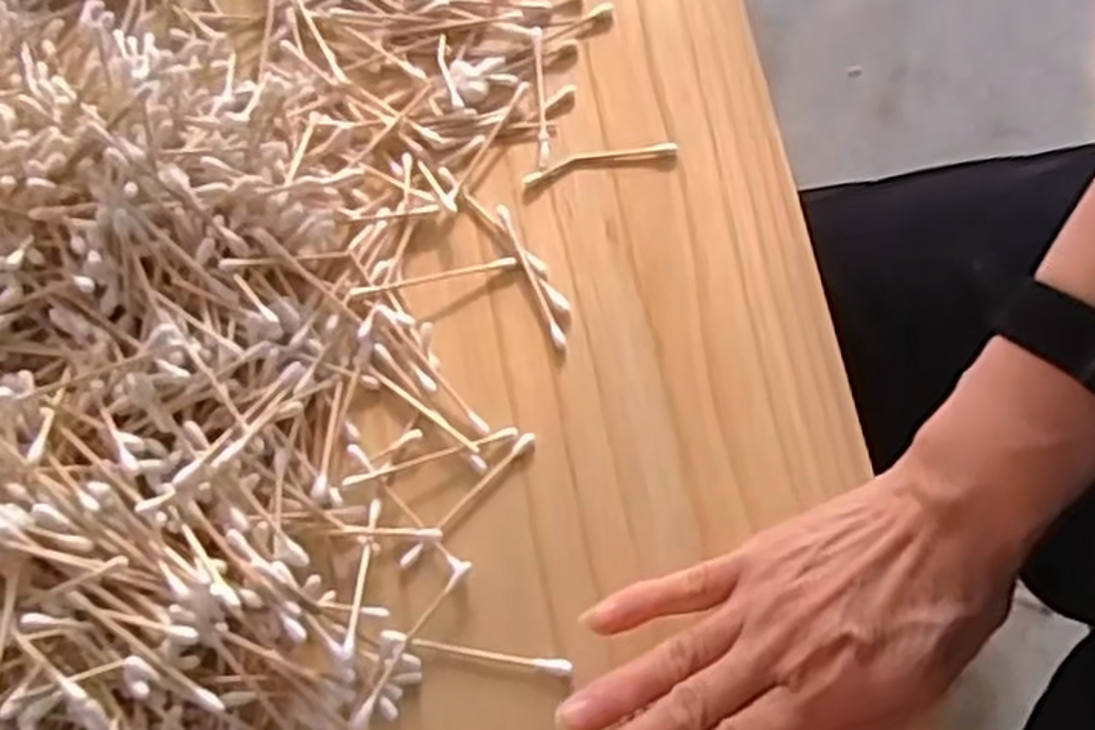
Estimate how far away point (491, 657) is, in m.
0.389
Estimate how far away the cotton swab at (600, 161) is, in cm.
46.9
